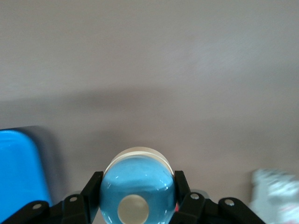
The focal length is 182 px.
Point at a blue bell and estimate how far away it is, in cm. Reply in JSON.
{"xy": [138, 189], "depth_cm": 11.9}
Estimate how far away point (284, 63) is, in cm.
26.1
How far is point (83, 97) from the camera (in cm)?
27.6
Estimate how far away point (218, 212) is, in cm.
10.3
